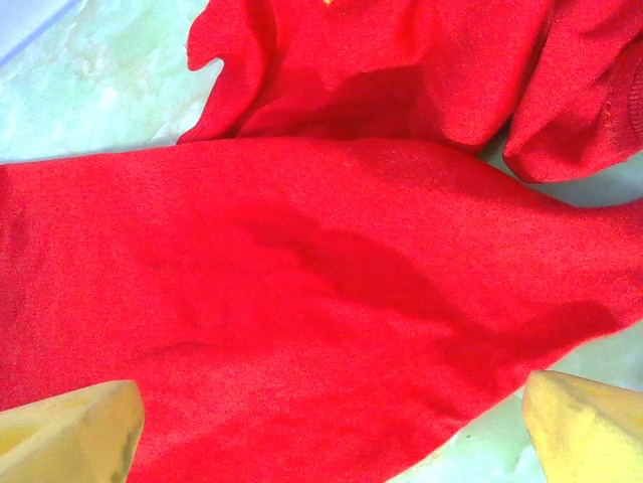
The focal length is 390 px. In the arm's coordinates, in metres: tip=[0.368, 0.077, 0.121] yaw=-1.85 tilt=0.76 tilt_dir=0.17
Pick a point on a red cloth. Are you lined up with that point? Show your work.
Red cloth: at (301, 302)
Spot straight below the gripper: (413, 365)
Gap right in the image: about -0.056 m
Gap up in the image: about 0.032 m
Image right, in the arm's axes = (cos(yaw), sin(yaw)) = (cos(-1.85), sin(-1.85)) = (-0.276, -0.961)
Image up, in the arm's axes = (-sin(yaw), cos(yaw)) = (0.961, -0.276)
Move = gap right * image right + gap up * image up = -0.056 * (-0.276, -0.961) + 0.032 * (0.961, -0.276) = (0.046, 0.045) m
New position = tip + move = (0.368, 0.077) + (0.046, 0.045) = (0.414, 0.122) m
Distance to move = sqrt(0.046^2 + 0.045^2) = 0.064 m
Lined up (within 0.02 m)? 0.064 >= 0.02, so no
